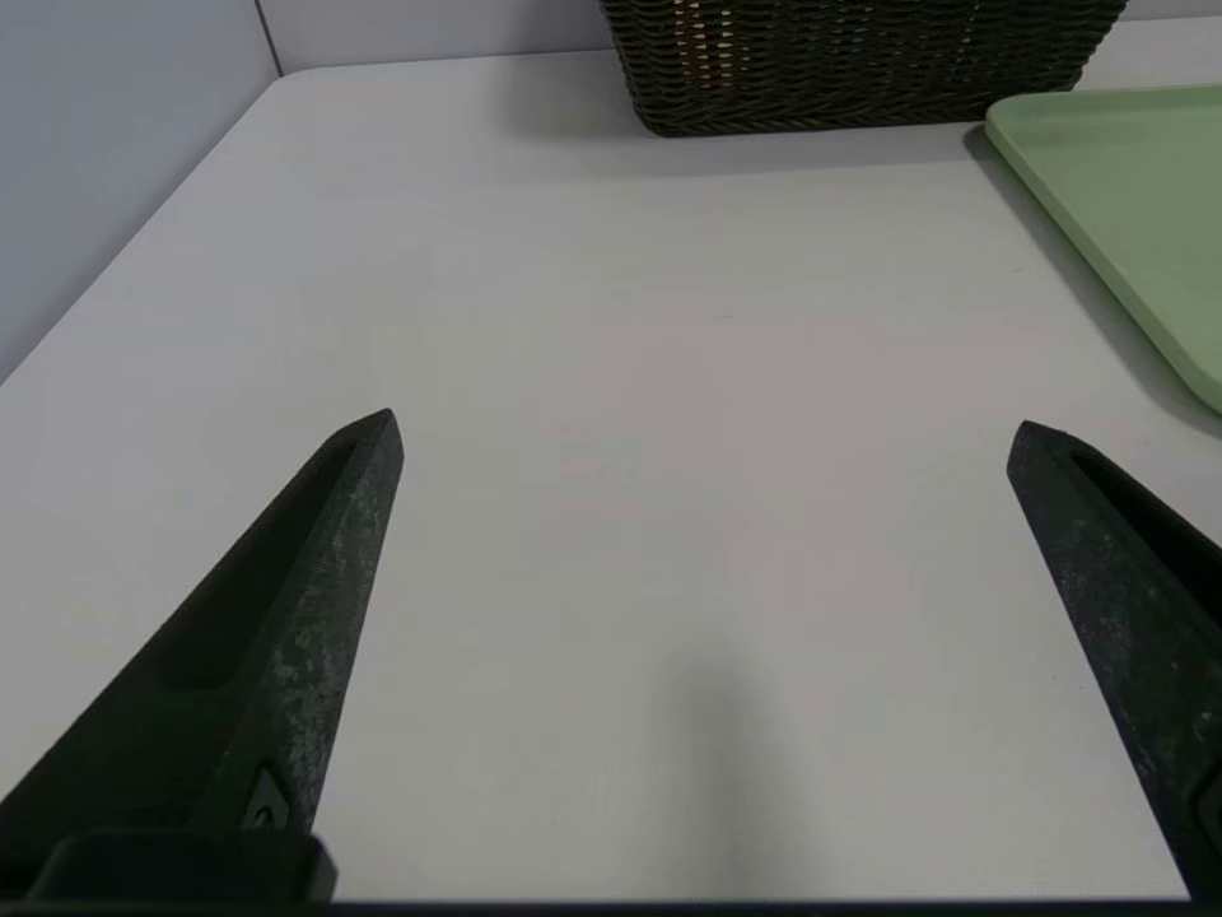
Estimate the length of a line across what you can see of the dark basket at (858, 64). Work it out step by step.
True size ~ 23.9 cm
Opposite edges: (623, 68), (1083, 68)
Size in pixels = 1083 - 623 = 460 px
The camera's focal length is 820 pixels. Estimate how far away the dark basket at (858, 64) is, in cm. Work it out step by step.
Depth = focal length * true size / size in pixels = 820 * 23.9 / 460 = 42.6 cm
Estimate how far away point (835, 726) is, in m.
0.19
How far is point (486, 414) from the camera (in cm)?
28.3
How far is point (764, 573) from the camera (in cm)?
22.5
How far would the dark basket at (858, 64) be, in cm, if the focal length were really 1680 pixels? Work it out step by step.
Depth = focal length * true size / size in pixels = 1680 * 23.9 / 460 = 87.3 cm
